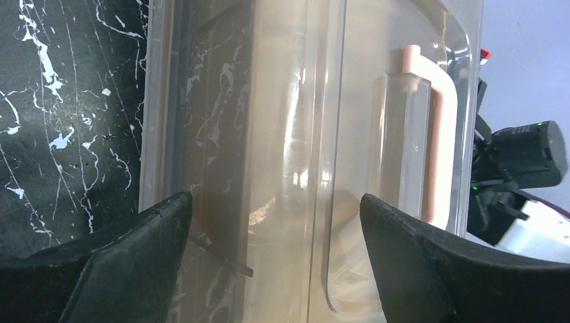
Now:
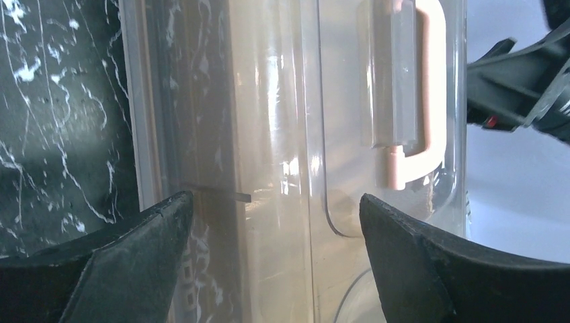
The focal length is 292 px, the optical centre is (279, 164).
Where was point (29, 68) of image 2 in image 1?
[63, 136]
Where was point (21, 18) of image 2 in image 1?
[58, 89]
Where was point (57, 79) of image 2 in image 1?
[88, 144]
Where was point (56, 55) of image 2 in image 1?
[88, 122]
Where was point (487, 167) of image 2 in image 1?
hidden
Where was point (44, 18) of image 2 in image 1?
[79, 88]
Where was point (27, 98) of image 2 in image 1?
[59, 165]
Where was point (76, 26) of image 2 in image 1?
[108, 93]
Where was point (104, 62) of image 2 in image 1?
[131, 126]
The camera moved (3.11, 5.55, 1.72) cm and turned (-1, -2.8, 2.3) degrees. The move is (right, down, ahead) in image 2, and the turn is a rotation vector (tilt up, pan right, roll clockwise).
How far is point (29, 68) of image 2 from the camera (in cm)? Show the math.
Match in image 1: (63, 136)
Lens distortion: small
Without the rotation = (63, 136) rotated by (1, 2.8, -2.3) degrees = (83, 140)
Shift in y = 140 - 68 = 72 px
Pixels from centre = 140 - 164 = -24 px
Depth = (focal length × move down - pixels from centre × move ahead) / shift = (292 × 5.55 - (-24) × 1.72) / 72 = (1620.6 - (-41.28)) / 72 = 1661.88 / 72 = 23.1 cm
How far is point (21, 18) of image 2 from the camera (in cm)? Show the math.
Match in image 1: (58, 89)
Lens distortion: small
Without the rotation = (58, 89) rotated by (1, 2.8, -2.3) degrees = (76, 95)
Shift in y = 95 - 18 = 77 px
Pixels from centre = 95 - 164 = -69 px
Depth = (focal length × move down - pixels from centre × move ahead) / shift = (292 × 5.55 - (-69) × 1.72) / 77 = (1620.6 - (-118.68)) / 77 = 1739.28 / 77 = 22.6 cm
